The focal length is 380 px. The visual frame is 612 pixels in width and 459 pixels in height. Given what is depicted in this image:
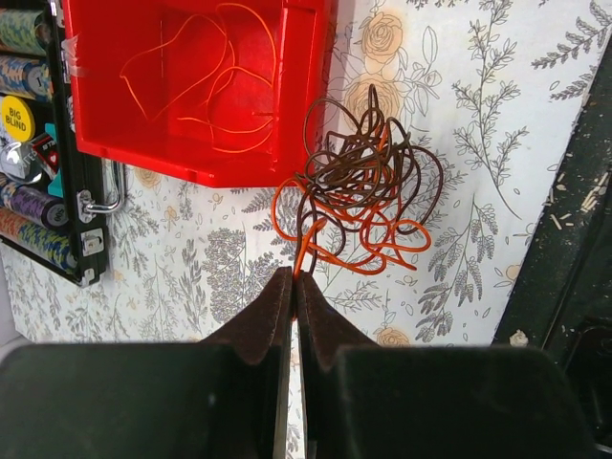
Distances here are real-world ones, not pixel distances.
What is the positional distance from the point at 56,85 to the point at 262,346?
38.8 centimetres

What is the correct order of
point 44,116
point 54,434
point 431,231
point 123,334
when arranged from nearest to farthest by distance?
point 54,434, point 431,231, point 44,116, point 123,334

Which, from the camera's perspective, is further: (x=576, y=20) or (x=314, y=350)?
(x=576, y=20)

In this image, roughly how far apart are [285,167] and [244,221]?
9.9cm

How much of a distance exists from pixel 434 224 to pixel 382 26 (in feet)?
0.42

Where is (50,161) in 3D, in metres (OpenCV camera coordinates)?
(-0.281, -0.081, 0.419)

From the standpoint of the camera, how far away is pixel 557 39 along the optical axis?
0.19m

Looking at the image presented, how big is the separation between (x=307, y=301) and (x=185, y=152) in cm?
20.4

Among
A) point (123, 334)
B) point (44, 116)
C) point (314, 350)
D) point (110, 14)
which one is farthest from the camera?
point (123, 334)

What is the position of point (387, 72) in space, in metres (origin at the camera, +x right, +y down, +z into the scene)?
(0.056, -0.101, 0.234)

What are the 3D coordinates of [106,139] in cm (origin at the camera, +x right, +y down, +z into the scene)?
(-14.7, -7.2, 28.4)

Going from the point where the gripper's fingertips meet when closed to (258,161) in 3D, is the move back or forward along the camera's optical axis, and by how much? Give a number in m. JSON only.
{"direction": "forward", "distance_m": 0.116}

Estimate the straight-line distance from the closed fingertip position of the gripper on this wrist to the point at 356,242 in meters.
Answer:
0.14

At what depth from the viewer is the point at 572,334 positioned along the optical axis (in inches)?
8.88

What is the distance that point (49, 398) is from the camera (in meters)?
0.03

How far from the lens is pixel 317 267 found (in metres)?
0.30

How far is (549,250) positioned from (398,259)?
9.1 cm

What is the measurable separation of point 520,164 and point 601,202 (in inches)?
1.87

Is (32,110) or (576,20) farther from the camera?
(32,110)

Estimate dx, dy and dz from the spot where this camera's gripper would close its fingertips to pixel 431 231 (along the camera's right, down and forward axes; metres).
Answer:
(0.089, -0.019, 0.098)

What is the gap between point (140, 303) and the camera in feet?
1.46

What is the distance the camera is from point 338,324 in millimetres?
90

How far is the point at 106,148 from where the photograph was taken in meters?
0.27

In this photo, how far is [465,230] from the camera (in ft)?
0.78

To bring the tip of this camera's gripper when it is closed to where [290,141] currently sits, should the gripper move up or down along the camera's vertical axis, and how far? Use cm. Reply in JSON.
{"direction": "up", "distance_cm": 7.6}

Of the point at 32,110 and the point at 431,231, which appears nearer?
the point at 431,231

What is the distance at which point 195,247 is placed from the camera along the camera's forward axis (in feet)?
1.21
